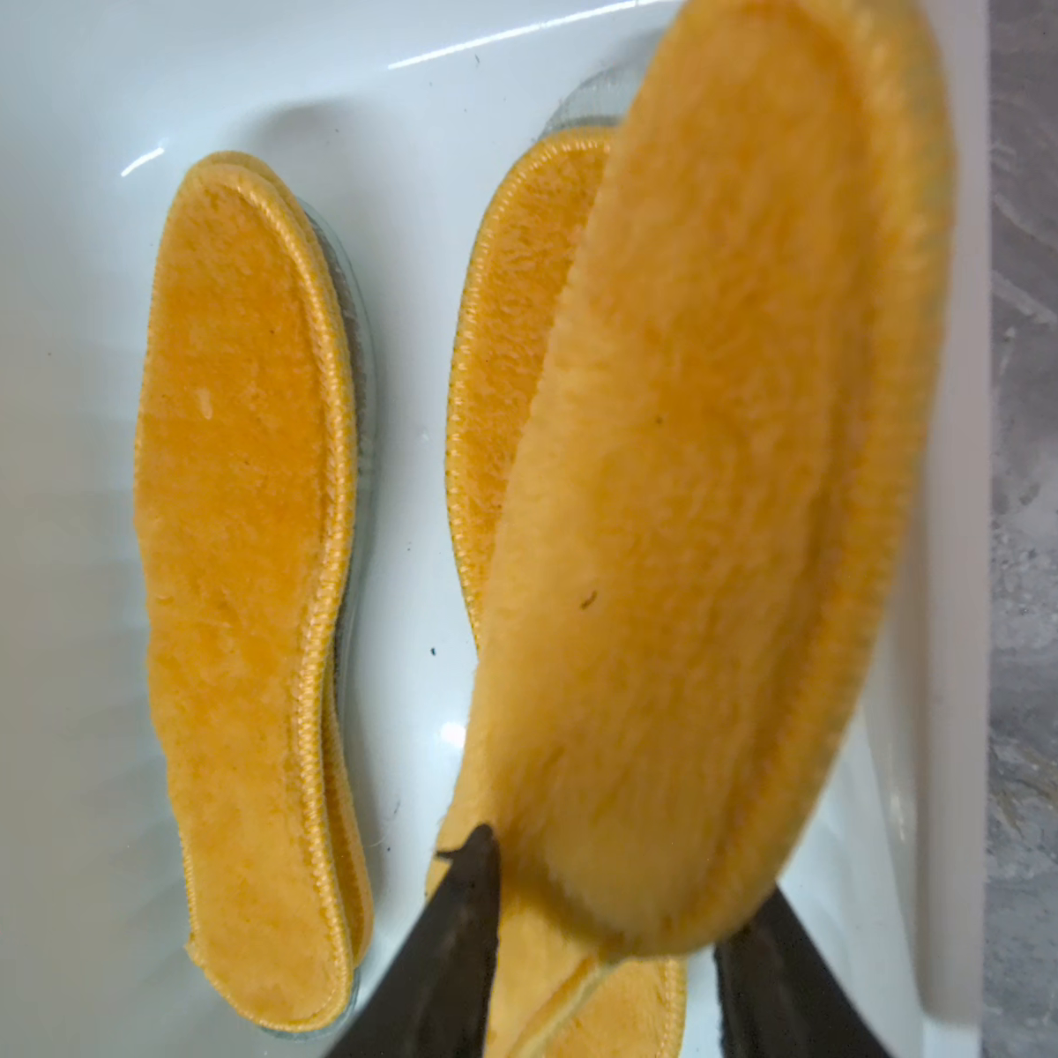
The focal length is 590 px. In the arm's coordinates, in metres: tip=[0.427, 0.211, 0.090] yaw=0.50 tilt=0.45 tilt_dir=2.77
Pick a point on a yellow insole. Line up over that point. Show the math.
Yellow insole: at (248, 402)
Spot straight below the gripper: (614, 859)
Offset right in the image ≈ -0.116 m
Offset up in the image ≈ 0.072 m
Image right, in the arm's axes = (cos(yaw), sin(yaw)) = (cos(0.50), sin(0.50)) = (0.878, 0.479)
Image up, in the arm's axes = (-sin(yaw), cos(yaw)) = (-0.479, 0.878)
Move = offset right * image right + offset up * image up = -0.116 * (0.878, 0.479) + 0.072 * (-0.479, 0.878) = (-0.136, 0.008) m
New position = tip + move = (0.427, 0.211) + (-0.136, 0.008) = (0.291, 0.219) m
Distance to move = sqrt((-0.136)^2 + 0.008^2) = 0.136 m
Lined up already (within 0.02 m)? 0.136 >= 0.02, so no
